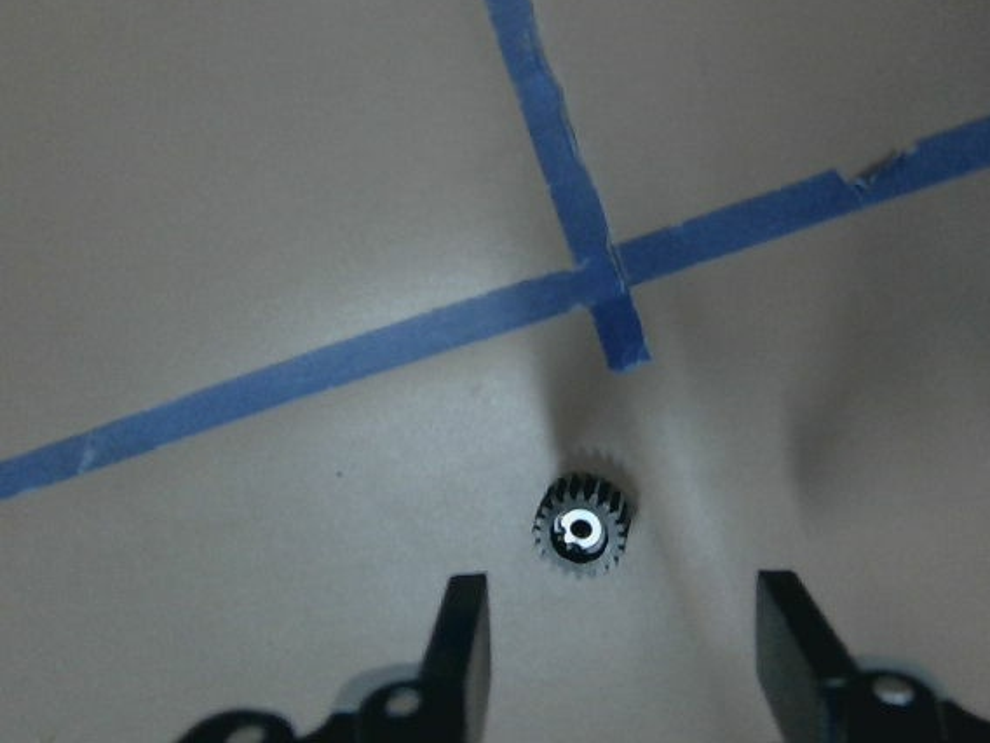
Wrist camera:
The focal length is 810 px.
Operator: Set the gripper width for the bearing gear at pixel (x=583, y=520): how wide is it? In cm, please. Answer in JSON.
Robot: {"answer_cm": 2.2}
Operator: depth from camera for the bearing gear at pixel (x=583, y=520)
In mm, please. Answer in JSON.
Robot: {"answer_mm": 189}
